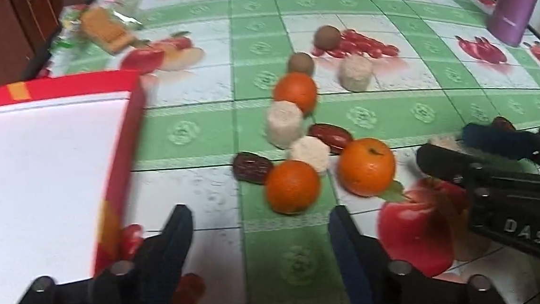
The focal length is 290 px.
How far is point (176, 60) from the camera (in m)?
0.267
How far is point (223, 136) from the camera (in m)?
0.204
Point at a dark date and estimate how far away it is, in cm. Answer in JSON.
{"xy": [252, 168], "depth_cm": 17.0}
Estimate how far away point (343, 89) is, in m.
0.234
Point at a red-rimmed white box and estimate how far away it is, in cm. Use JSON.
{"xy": [17, 189], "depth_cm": 16.1}
